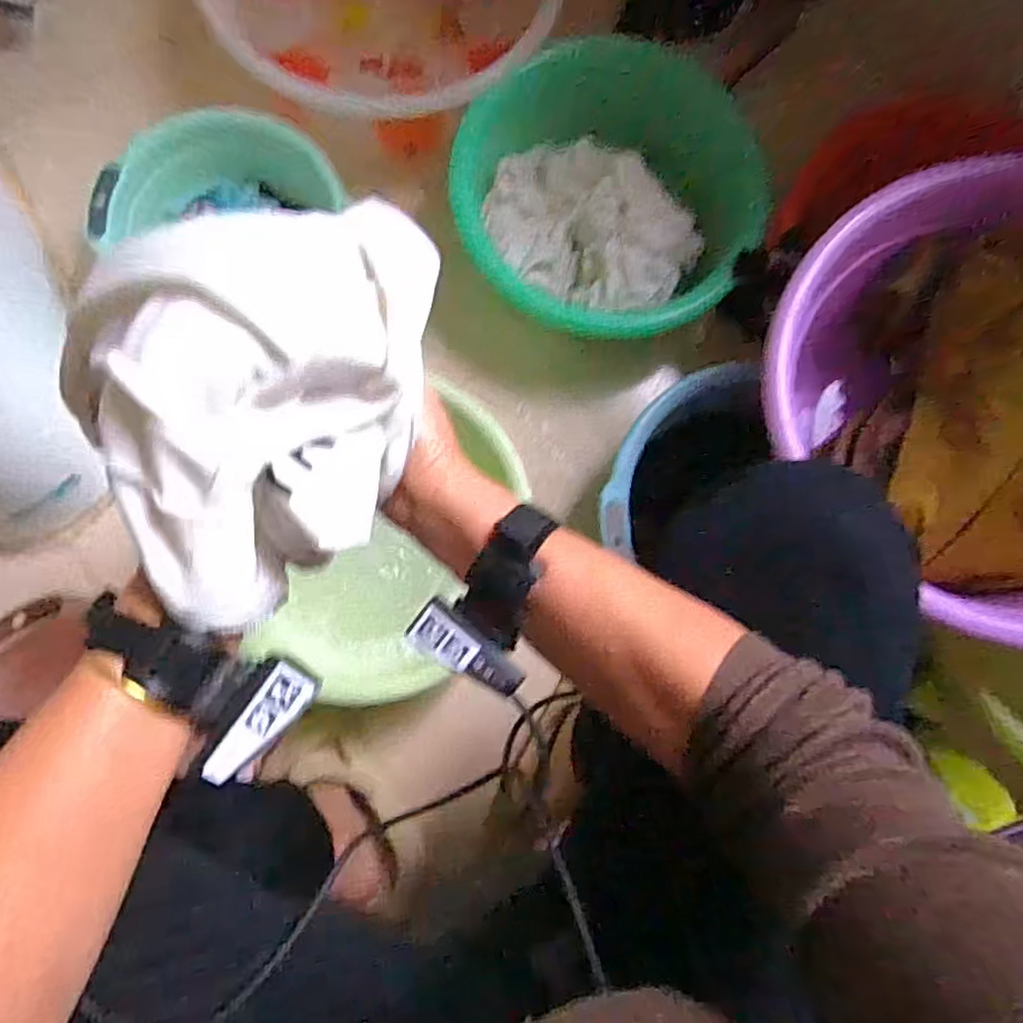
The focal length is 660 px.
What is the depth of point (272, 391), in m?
0.28
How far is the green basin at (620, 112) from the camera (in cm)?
72.9
